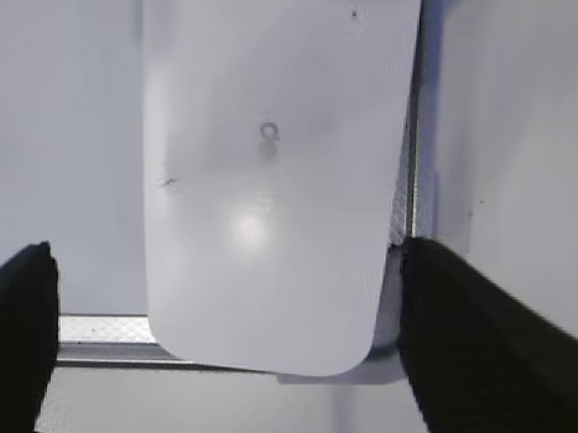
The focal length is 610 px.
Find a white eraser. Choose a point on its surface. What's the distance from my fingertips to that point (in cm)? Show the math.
Where the fingertips would meet: at (226, 278), depth ~ 12.1 cm
White eraser: at (279, 113), depth ~ 13.9 cm
Forward = object depth - fingertip depth = 13.9 - 12.1 = 1.8 cm
Right of the fingertips ~ 1.2 cm
Down from the fingertips ~ -3.4 cm
Total distance = sqrt(forward**2 + right**2 + down**2) = sqrt(1.8**2 + 1.2**2 + (-3.4)**2) = 4.0 cm
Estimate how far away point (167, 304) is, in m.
0.163
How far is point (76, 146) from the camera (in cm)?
19.0
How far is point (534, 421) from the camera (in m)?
0.072
